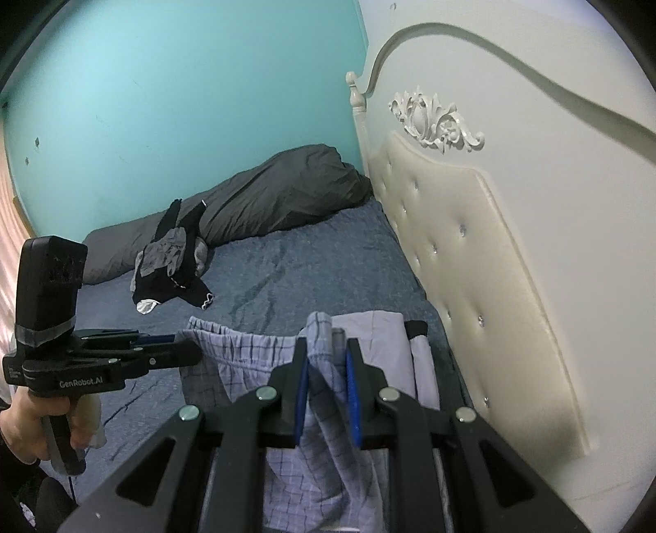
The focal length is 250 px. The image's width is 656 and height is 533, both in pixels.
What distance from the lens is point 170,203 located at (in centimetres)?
116.3

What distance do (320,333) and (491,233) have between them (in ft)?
0.90

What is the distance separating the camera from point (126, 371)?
11.8 cm

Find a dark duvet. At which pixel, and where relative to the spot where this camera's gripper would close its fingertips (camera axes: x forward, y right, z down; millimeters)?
(279, 197), offset (789, -188, -361)

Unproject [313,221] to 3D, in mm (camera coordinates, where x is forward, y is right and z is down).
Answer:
(979, -59, -240)

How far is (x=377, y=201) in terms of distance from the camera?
0.94 meters

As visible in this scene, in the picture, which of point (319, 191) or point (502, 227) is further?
point (319, 191)

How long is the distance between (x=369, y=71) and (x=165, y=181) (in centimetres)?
114.6

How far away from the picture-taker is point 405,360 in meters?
0.32

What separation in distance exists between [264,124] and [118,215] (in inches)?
43.08

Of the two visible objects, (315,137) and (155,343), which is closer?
(155,343)

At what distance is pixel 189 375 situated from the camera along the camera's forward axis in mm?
171

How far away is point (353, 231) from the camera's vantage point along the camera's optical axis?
0.87m

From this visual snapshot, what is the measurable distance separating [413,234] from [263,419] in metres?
0.61

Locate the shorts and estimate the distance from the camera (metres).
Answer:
(246, 361), 0.157 metres

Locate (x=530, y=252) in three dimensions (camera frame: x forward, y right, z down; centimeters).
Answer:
(21.1, 22.1, -3.3)

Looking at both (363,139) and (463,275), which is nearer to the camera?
(463,275)

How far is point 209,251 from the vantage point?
103.0cm

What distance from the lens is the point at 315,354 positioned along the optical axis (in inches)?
4.18
